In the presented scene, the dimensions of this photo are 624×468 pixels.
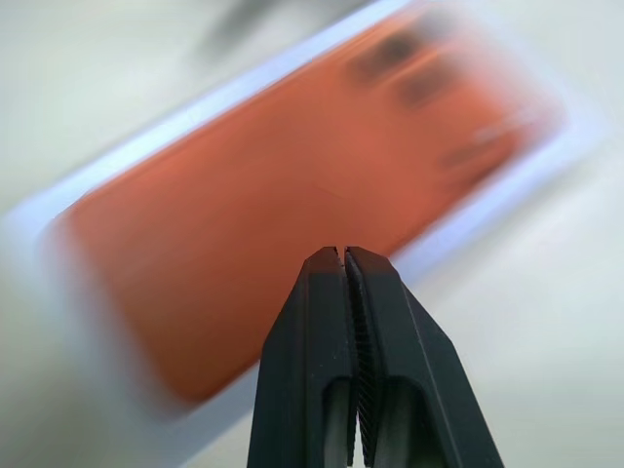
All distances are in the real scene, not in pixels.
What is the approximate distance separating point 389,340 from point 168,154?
0.303 ft

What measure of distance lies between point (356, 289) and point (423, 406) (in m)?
0.026

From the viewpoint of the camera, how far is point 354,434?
6.4 cm

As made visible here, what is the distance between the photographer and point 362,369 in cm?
6.7

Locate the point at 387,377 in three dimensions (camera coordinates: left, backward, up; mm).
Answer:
(-12, -59, -22)

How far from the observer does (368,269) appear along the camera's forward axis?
7.8 centimetres

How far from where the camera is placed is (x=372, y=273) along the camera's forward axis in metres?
0.077

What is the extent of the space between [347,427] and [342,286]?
25 mm

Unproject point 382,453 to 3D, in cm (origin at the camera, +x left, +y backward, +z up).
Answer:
(-1.3, -6.5, -3.8)

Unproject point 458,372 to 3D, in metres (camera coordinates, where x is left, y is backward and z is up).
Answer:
(-0.024, -0.062, -0.022)

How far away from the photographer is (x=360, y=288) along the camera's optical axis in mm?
75

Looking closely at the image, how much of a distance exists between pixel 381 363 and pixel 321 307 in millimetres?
15

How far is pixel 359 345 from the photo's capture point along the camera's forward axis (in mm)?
70

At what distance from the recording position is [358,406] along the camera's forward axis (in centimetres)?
6.8

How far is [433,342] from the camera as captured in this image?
65 millimetres

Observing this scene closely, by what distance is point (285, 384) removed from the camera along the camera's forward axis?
0.059 m
